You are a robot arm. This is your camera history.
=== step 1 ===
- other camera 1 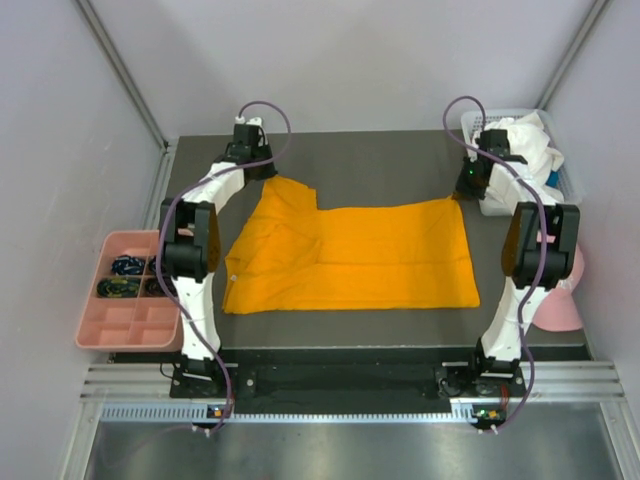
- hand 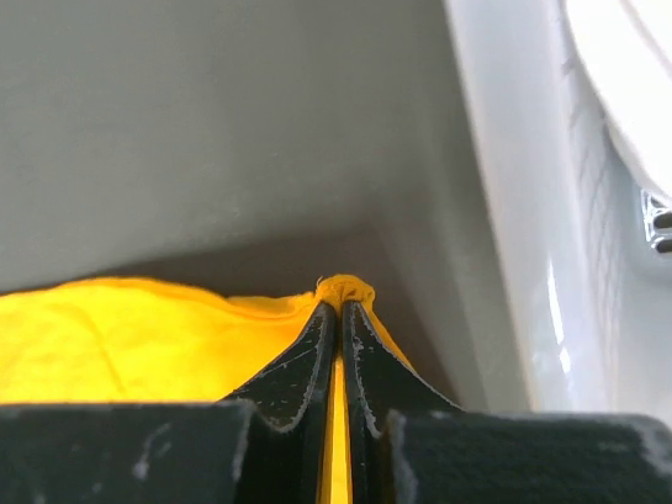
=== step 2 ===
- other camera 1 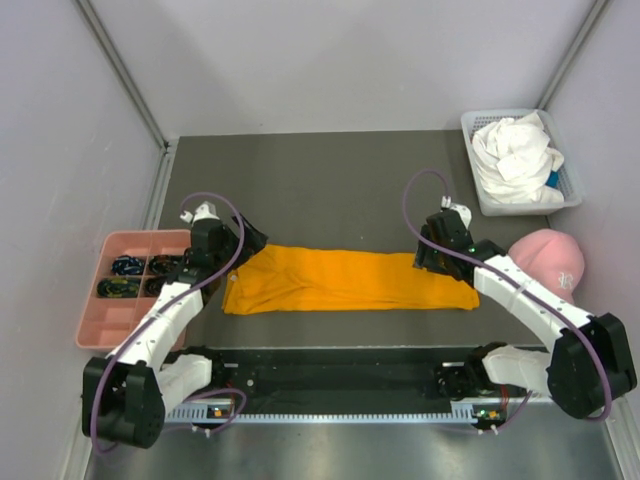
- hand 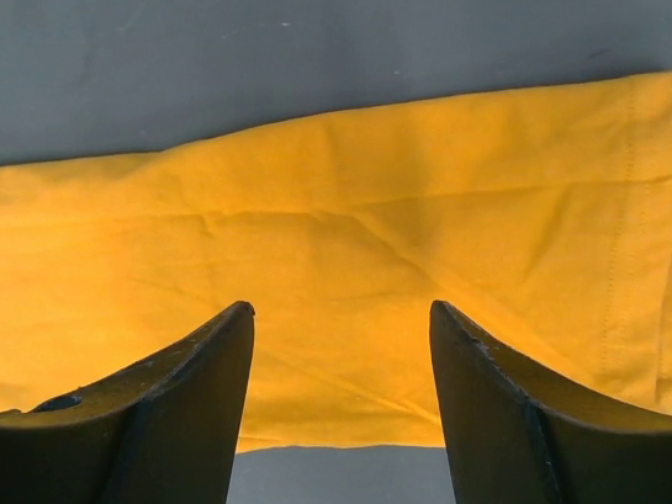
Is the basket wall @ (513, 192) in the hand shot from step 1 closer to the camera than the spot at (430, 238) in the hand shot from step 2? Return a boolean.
true

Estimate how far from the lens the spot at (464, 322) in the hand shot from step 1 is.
199 millimeters

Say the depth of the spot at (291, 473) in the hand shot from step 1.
50 millimeters

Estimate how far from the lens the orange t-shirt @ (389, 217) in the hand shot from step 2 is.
202 millimeters

